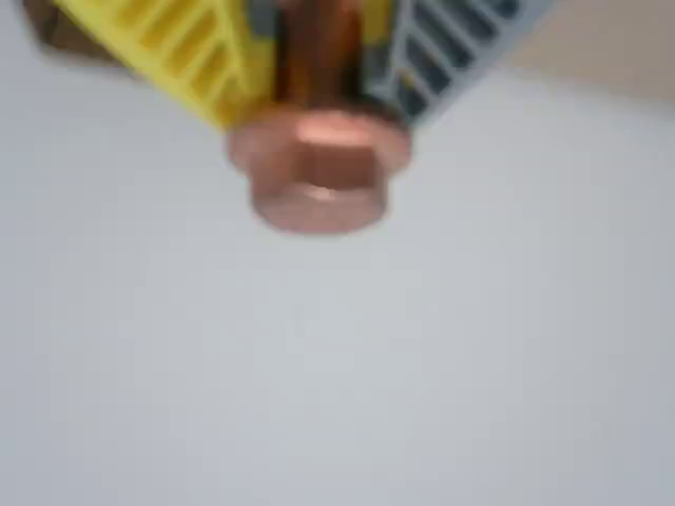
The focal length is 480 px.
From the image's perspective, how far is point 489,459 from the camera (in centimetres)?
43.7

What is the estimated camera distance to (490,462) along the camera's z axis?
43.7 cm

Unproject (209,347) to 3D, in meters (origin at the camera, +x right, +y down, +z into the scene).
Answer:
(-0.103, 0.088, 0.422)

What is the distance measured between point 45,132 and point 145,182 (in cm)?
8.9

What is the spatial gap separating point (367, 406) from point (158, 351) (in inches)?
7.51

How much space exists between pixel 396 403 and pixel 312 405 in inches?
2.94

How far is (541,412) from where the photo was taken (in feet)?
1.426

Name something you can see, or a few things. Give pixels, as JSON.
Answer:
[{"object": "copper bolt", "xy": [319, 174]}]

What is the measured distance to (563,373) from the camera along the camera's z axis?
1.417ft

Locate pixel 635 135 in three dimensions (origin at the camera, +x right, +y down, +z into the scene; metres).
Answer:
(0.265, -0.096, 0.412)

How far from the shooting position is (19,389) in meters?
0.422

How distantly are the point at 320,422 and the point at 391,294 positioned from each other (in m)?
0.131

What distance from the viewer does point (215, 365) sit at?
424 millimetres

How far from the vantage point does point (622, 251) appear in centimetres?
42.3

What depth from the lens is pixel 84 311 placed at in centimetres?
41.6
